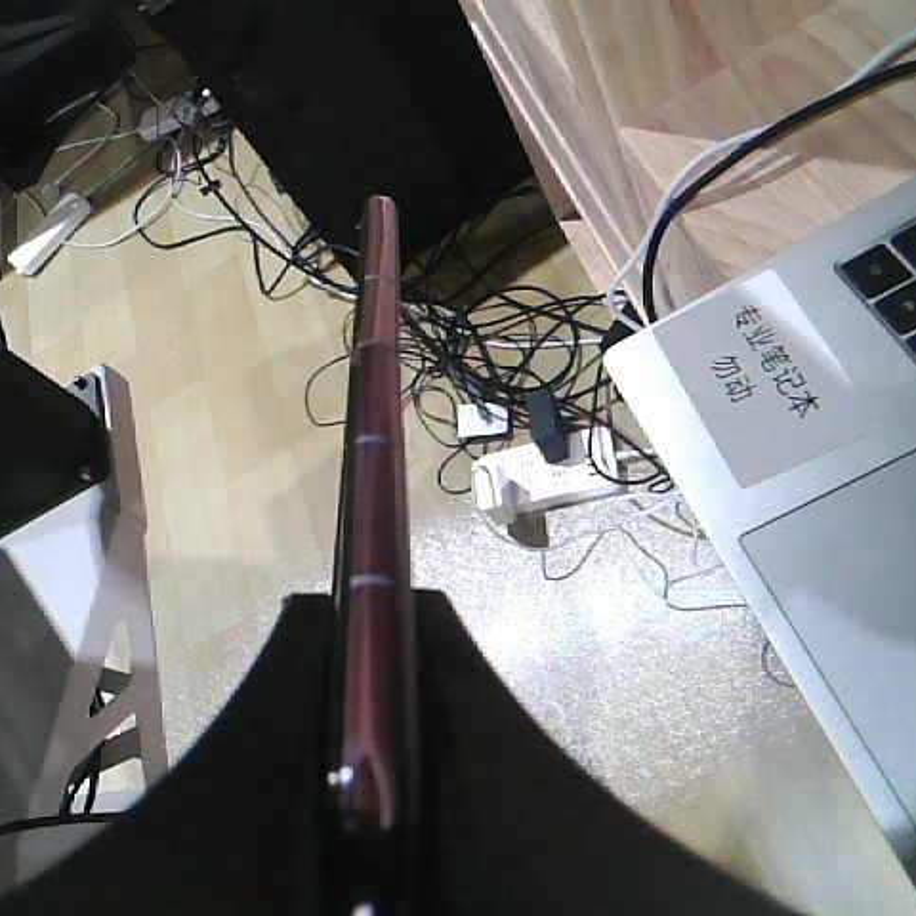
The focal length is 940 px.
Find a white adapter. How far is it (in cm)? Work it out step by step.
Location: (514, 485)
Opposite edges: (474, 495), (616, 457)
Apparent span = sqrt((616 - 474)^2 + (495 - 457)^2) = 147 px
Real span: about 19.4 cm
Depth = focal length * real span / apparent span = 940 * 19.4 / 147 = 124.1 cm
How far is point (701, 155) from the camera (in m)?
0.428
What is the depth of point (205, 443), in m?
1.558
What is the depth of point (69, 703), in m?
0.493
